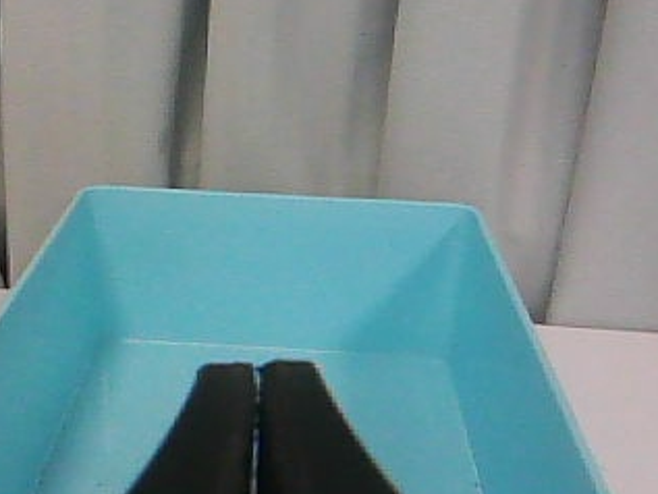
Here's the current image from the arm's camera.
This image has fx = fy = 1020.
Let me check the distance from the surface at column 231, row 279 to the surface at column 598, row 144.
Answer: about 9.3 inches
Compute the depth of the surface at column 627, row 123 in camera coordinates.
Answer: about 24.5 inches
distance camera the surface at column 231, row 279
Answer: about 24.4 inches
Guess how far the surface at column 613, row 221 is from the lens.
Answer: about 25.8 inches
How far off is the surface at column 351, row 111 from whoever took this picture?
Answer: about 25.2 inches
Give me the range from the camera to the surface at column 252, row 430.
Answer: about 3.8 inches
